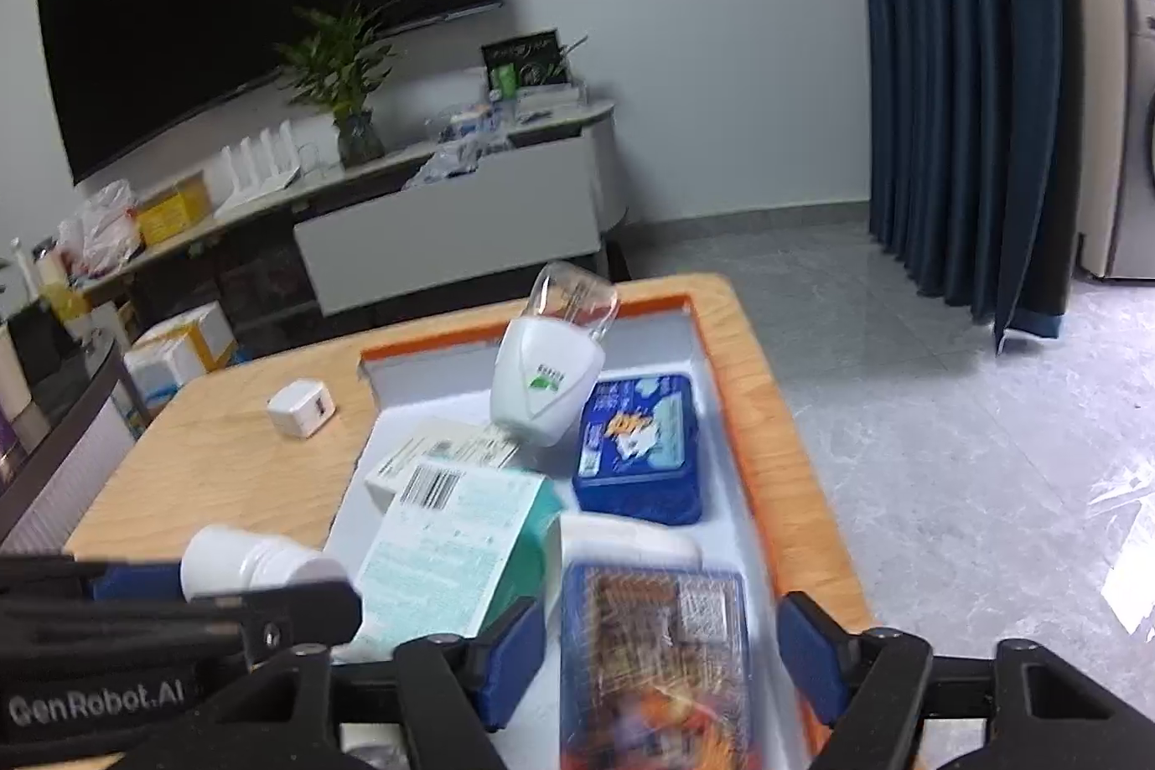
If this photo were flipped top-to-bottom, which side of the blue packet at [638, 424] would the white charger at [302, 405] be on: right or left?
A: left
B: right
A: left
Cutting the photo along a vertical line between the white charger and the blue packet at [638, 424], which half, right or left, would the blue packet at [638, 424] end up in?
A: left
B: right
B: right
